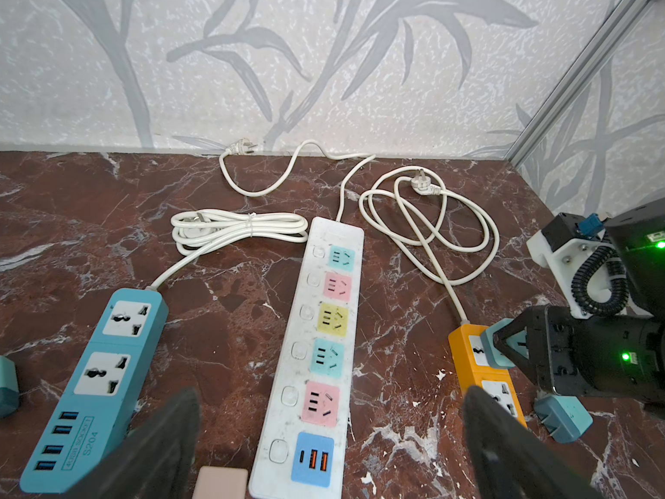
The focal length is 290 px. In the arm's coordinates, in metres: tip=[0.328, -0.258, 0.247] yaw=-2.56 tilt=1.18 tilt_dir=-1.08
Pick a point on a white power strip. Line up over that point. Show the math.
White power strip: pixel (322, 340)
Going straight down, the gripper lands at: (274, 469)
Error right in the image: about 0.040 m
Error up in the image: about 0.109 m
Image right, in the arm's axes = (cos(yaw), sin(yaw)) = (cos(-2.56), sin(-2.56)) = (-0.836, -0.549)
Image up, in the arm's axes = (-sin(yaw), cos(yaw)) = (0.549, -0.836)
Move = error right * image right + error up * image up = 0.040 * (-0.836, -0.549) + 0.109 * (0.549, -0.836) = (0.026, -0.113) m
New position = tip + move = (0.328, -0.258) + (0.026, -0.113) = (0.354, -0.371) m
Length of the move = sqrt(0.026^2 + (-0.113)^2) = 0.116 m
Already lined up (within 0.02 m)? 0.116 >= 0.02, so no
